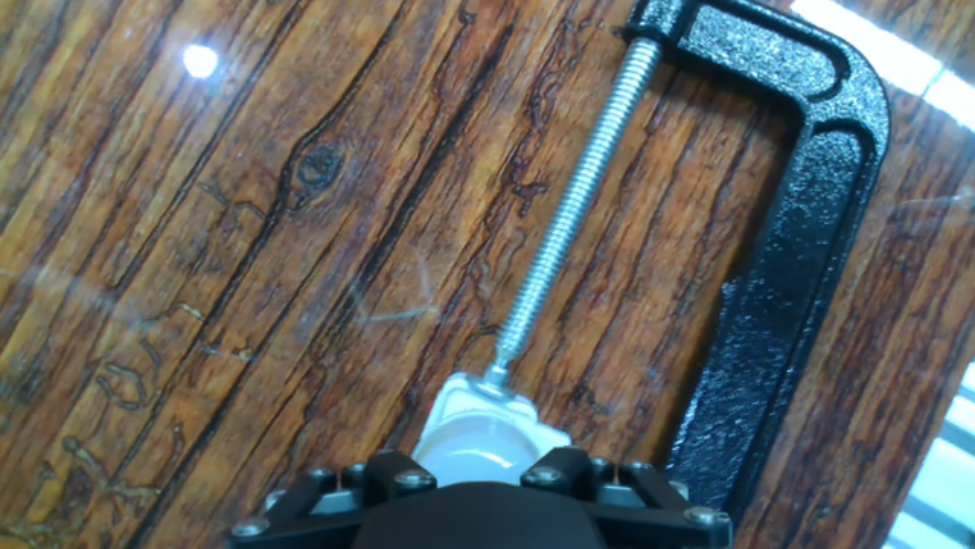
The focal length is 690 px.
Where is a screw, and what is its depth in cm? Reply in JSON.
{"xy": [645, 51], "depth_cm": 31.1}
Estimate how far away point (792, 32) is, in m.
0.317
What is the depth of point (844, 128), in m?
0.319
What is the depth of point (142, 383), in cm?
33.2
